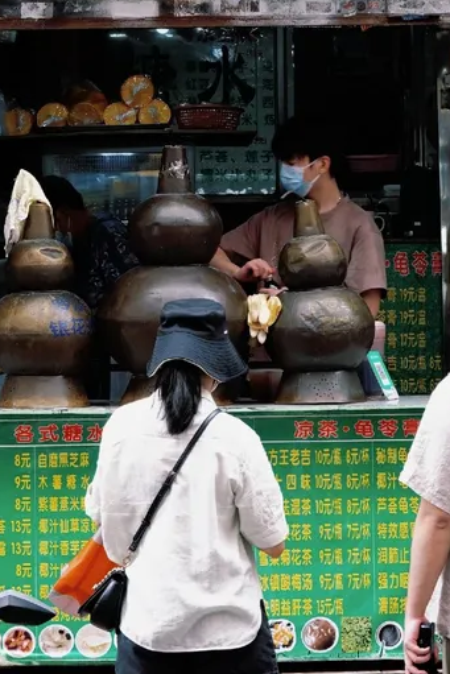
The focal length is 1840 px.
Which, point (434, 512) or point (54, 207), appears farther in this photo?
point (54, 207)

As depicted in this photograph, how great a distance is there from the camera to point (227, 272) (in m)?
7.95

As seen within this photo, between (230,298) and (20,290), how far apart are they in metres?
0.86

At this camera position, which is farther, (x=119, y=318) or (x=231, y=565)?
(x=119, y=318)

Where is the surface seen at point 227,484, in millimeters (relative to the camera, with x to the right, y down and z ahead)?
(9, 441, 5570)

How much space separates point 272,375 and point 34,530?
120 centimetres

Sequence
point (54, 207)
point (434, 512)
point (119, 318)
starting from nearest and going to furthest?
point (434, 512), point (119, 318), point (54, 207)

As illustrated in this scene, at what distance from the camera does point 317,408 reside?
23.7 ft

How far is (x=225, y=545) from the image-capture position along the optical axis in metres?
5.59

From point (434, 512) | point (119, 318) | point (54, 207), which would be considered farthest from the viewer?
point (54, 207)

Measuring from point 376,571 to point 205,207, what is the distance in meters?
1.58

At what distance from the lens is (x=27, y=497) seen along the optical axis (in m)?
7.23

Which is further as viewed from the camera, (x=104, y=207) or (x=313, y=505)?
(x=104, y=207)

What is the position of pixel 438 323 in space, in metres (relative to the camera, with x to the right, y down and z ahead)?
(1.04, -0.06, 8.92)

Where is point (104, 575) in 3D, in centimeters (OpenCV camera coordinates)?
(-42, 83, 653)

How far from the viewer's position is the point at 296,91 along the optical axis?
960cm

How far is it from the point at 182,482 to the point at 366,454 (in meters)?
1.82

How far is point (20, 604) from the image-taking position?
15.9 feet

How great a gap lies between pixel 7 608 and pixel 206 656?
974 mm

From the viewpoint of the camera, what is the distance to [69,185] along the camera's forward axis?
28.7ft

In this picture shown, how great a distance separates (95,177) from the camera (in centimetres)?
951

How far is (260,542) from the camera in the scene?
18.5 feet

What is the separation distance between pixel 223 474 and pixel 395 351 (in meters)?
3.46
